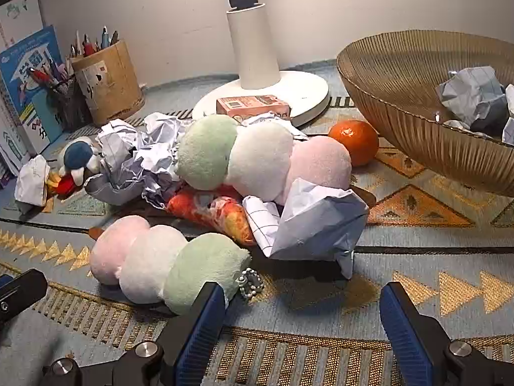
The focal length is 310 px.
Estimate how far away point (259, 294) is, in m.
0.167
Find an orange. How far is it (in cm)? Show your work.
Position in the image: (358, 137)
Edges: (342, 121), (372, 158)
Size in pixels = sqrt((372 - 342)**2 + (158 - 121)**2) = 48 px
True size ~ 3.7 cm
Depth = focal length * true size / size in pixels = 310 * 3.7 / 48 = 23.9 cm
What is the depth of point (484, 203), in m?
0.191
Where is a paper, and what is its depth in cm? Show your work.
Position in the image: (322, 223)
Edges: (291, 259), (312, 183)
Size in pixels = sqrt((312 - 291)**2 + (259 - 183)**2) = 79 px
True size ~ 3.6 cm
Depth = focal length * true size / size in pixels = 310 * 3.6 / 79 = 14.1 cm
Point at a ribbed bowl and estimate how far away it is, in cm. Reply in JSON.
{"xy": [391, 75], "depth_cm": 29.1}
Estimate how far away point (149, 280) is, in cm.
15.3
